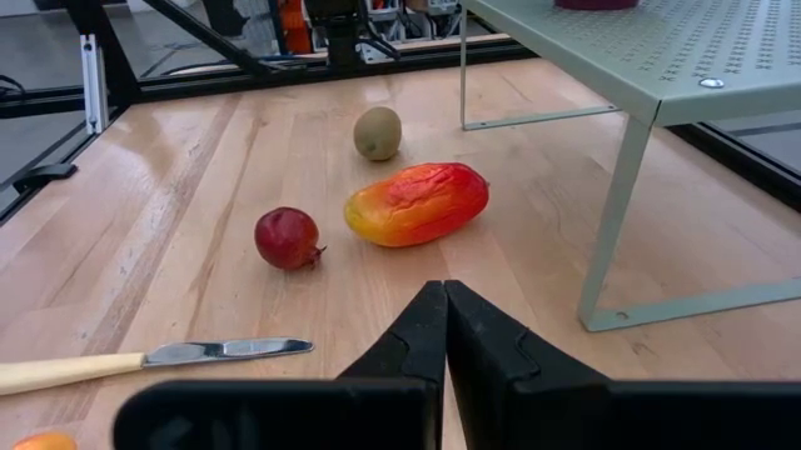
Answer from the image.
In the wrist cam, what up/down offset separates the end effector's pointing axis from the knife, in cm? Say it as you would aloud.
down by twelve centimetres
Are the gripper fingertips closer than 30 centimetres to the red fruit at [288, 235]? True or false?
true
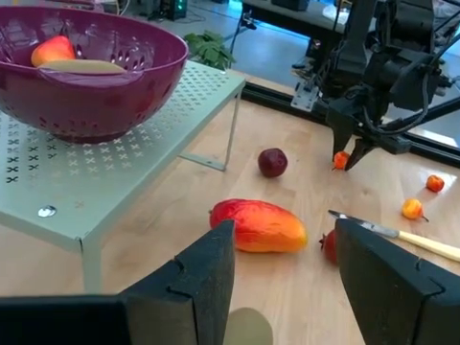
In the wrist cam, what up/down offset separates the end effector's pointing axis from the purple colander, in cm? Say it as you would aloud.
up by three centimetres
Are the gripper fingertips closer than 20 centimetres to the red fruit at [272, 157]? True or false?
false
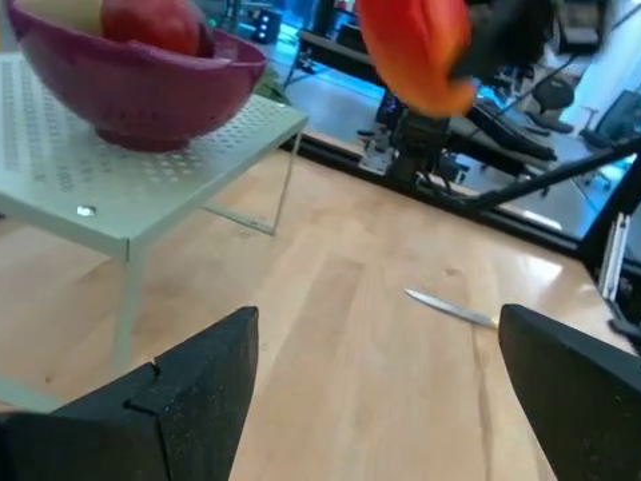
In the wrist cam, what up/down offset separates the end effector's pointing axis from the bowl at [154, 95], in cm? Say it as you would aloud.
up by five centimetres
